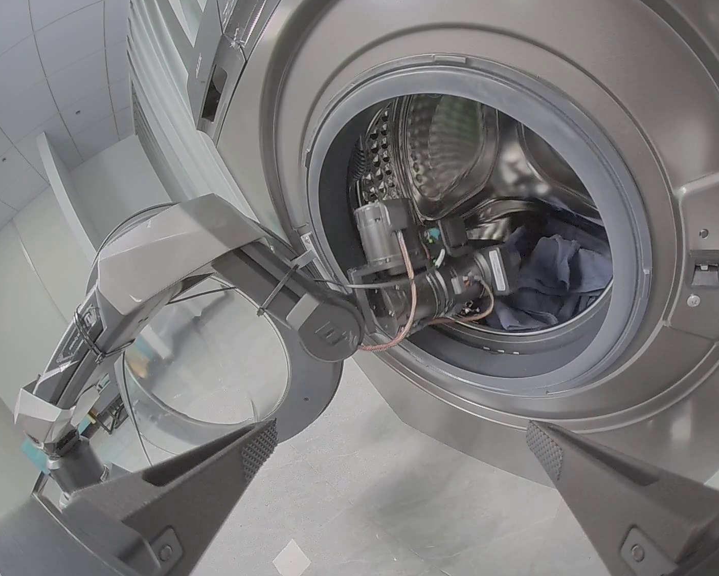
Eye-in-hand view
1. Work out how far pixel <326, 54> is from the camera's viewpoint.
15.7 cm
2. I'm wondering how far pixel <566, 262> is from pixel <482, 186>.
19.6 cm
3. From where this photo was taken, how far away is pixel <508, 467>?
38.2 cm
